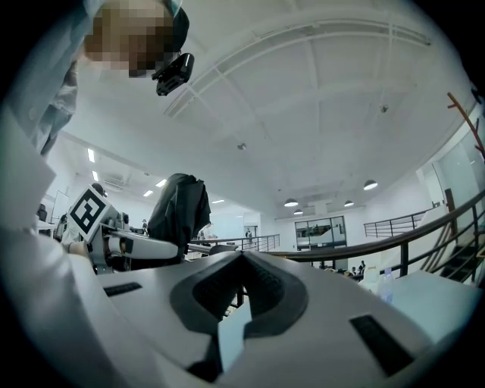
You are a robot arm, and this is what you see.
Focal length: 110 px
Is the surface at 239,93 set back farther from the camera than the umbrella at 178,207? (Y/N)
Y

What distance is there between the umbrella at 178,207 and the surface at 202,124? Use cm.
about 308.5 cm

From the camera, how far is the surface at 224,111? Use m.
about 2.237 m

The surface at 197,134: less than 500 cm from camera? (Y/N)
Y

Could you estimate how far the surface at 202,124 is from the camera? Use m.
about 2.515 m

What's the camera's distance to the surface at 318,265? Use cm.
about 645.7 cm

